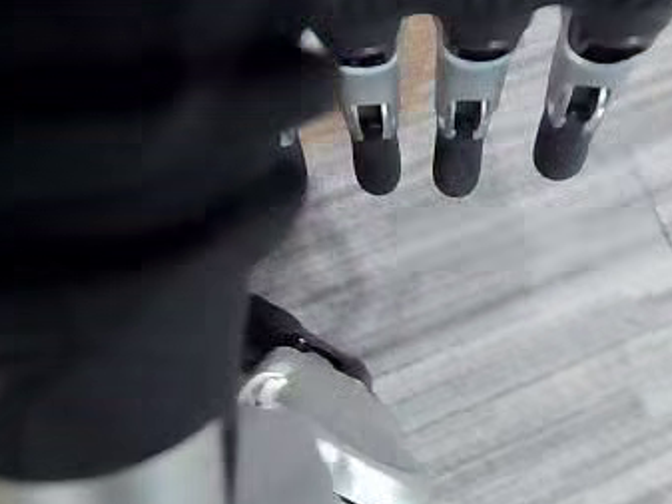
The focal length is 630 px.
Could you figure out which of the point at <138, 449> and the point at <667, 403> is farther away?
A) the point at <138, 449>
B) the point at <667, 403>
Answer: B) the point at <667, 403>
Of the point at <228, 112> and the point at <649, 487>, which one is farther from the camera?
A) the point at <228, 112>
B) the point at <649, 487>
Answer: B) the point at <649, 487>
nearer the camera? the point at <82, 164> or the point at <278, 483>
A) the point at <82, 164>
B) the point at <278, 483>
Answer: A) the point at <82, 164>
How much distance lies between the point at <667, 403> and the point at <228, 112>, point to point?
A) 37.4 in
B) 26.4 in
Answer: B) 26.4 in
So how far away from us is the point at <274, 134> in this picture?
A) 3.9 in
B) 2.3 in
Answer: A) 3.9 in
